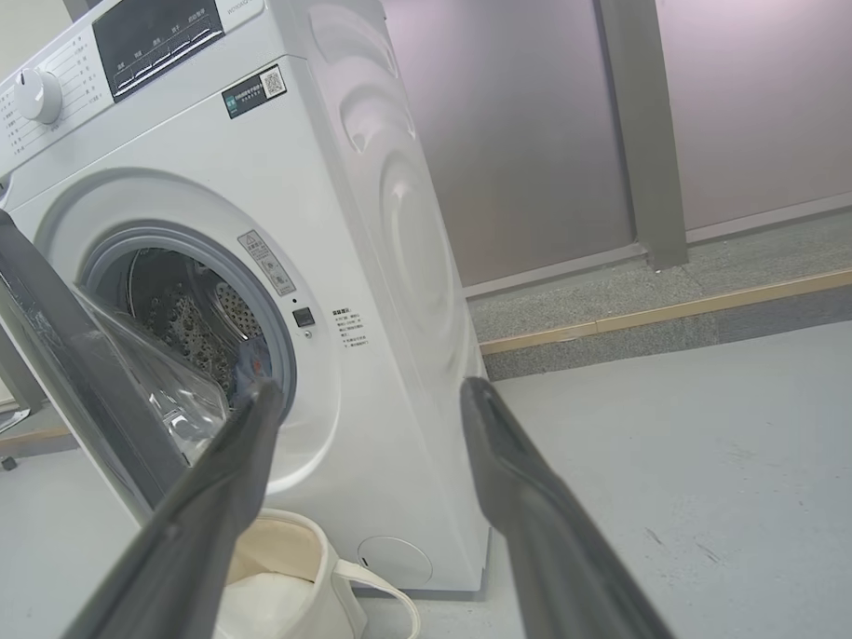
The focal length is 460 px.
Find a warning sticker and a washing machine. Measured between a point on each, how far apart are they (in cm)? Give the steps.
Warning sticker: at (252, 243), depth ≈ 51.1 cm
Washing machine: at (191, 156), depth ≈ 47.7 cm
Difference in the image plane ≈ 10.1 cm
Depth difference = 51.1 − 47.7 = 3.4 cm
Straight-line distance = √(difference in the image plane² + depth difference²) = √(10.1² + 3.4²) = 10.7 cm
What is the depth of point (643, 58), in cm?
101.3
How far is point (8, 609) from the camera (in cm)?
99.5
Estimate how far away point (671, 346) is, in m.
1.014
